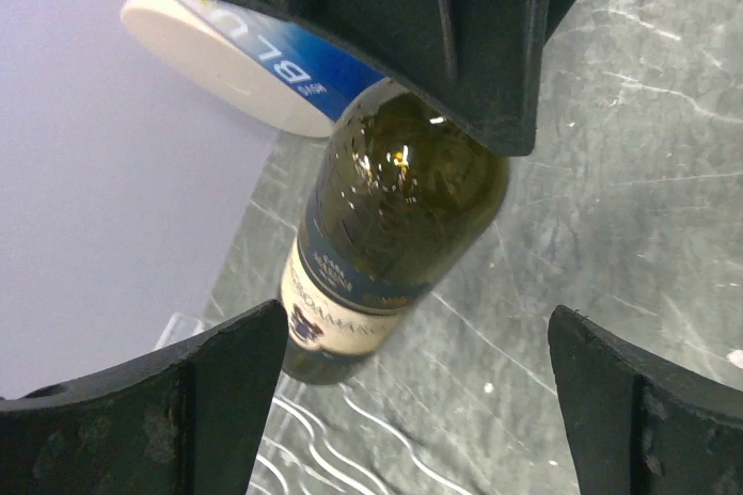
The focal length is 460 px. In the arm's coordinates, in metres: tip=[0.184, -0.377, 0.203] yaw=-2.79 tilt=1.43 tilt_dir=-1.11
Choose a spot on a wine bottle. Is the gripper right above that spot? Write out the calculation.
Wine bottle: pixel (409, 189)
Spot straight below the gripper: (605, 410)
Offset right in the picture: about 0.003 m
Offset up in the picture: about 0.041 m
Picture right, in the arm's axes = (cos(yaw), sin(yaw)) = (cos(-2.79), sin(-2.79)) = (-0.939, -0.344)
Picture up, in the arm's axes = (-sin(yaw), cos(yaw)) = (0.344, -0.939)
Move = offset right * picture right + offset up * picture up = 0.003 * (-0.939, -0.344) + 0.041 * (0.344, -0.939) = (0.011, -0.040) m
Goal = tip + move = (0.184, -0.377) + (0.011, -0.040) = (0.195, -0.417) m
Distance to move = sqrt(0.011^2 + (-0.040)^2) = 0.041 m
Lined up (within 0.02 m)? 0.041 >= 0.02, so no
